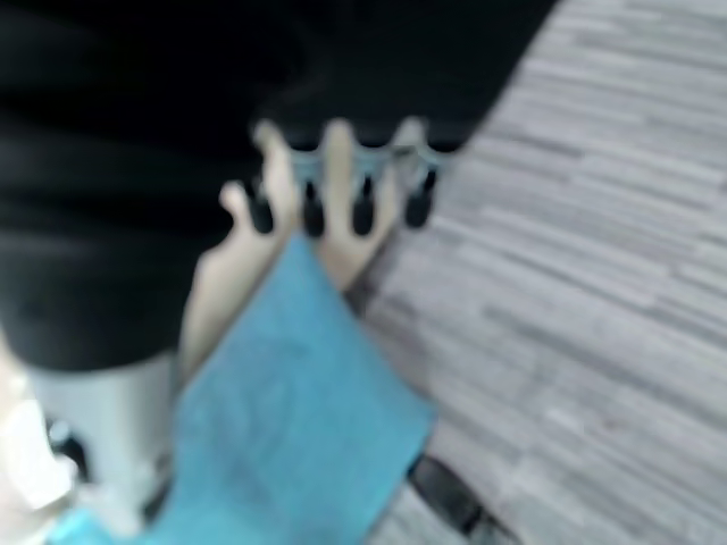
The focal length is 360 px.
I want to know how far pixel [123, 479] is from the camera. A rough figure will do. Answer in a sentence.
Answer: Pixel [123, 479] sits 15 cm from the camera.
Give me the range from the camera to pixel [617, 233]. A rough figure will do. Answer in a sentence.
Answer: The distance between the lens and pixel [617, 233] is 61 cm.
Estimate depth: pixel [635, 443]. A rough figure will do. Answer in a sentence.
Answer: Pixel [635, 443] sits 49 cm from the camera.
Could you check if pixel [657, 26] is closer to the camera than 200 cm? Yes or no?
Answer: yes
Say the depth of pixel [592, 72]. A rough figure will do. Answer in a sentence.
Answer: Pixel [592, 72] appears at a camera distance of 77 cm.
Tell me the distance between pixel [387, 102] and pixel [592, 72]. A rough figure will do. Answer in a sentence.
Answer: The direct distance between pixel [387, 102] and pixel [592, 72] works out to 96 cm.
